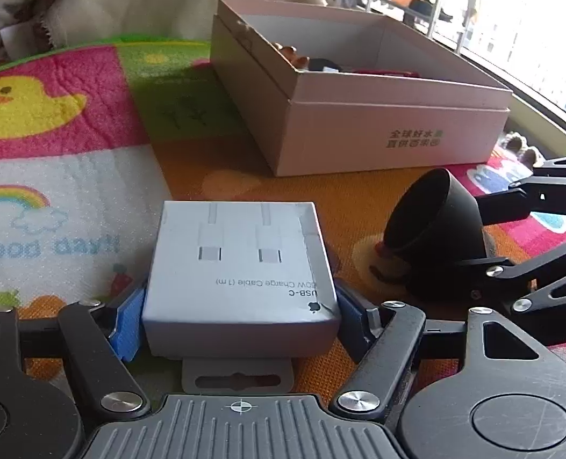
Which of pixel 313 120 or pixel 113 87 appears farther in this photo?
pixel 113 87

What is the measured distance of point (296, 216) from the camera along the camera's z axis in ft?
0.531

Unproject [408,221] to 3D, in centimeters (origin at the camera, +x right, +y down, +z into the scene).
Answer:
(6.3, -0.3, 19.5)

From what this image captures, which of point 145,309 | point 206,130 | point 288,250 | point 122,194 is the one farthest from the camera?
point 206,130

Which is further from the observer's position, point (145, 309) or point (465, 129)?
point (465, 129)

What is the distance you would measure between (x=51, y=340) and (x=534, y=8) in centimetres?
261.8

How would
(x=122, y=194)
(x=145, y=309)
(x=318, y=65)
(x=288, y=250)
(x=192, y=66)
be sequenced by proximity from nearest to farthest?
(x=145, y=309) < (x=288, y=250) < (x=122, y=194) < (x=192, y=66) < (x=318, y=65)

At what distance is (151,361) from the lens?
133mm

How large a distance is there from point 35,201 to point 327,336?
162mm

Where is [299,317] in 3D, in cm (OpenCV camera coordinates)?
(0.5, 2.8, 12.6)

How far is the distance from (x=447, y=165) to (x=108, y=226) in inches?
9.63

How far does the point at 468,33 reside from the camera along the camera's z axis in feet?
6.561

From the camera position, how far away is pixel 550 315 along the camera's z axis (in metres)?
0.115

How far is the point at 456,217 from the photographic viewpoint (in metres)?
0.167

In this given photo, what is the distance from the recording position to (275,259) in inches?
5.65

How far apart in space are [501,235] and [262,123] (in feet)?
0.573

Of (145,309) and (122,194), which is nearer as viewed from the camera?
(145,309)

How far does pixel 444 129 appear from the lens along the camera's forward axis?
26.4 cm

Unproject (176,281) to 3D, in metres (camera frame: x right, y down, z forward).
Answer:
(-0.035, 0.018, 0.131)

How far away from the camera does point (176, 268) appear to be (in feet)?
0.443

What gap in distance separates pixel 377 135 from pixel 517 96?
2073 millimetres

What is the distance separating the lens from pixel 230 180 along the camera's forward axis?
0.232 metres

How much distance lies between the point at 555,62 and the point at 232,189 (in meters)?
2.413
